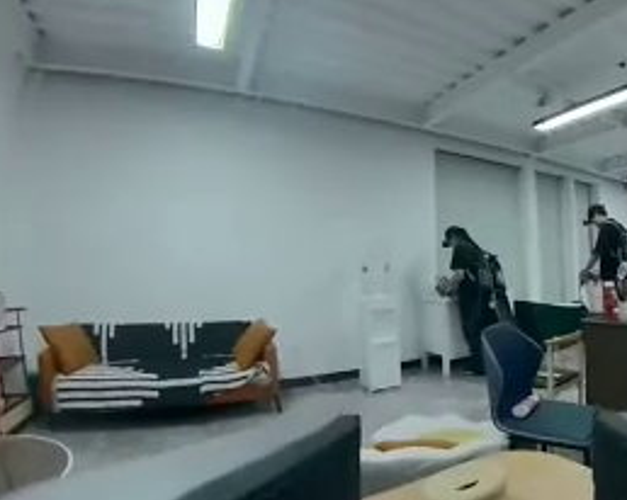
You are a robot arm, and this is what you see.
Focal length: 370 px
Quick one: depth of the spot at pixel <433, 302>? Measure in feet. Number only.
12.2

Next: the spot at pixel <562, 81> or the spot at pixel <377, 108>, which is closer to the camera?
spot at pixel <562, 81>

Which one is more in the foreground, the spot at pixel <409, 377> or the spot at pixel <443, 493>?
spot at pixel <443, 493>

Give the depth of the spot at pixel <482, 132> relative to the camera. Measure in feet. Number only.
13.5

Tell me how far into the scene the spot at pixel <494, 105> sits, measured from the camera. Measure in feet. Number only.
11.7

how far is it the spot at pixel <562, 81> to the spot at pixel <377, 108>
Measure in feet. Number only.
6.4

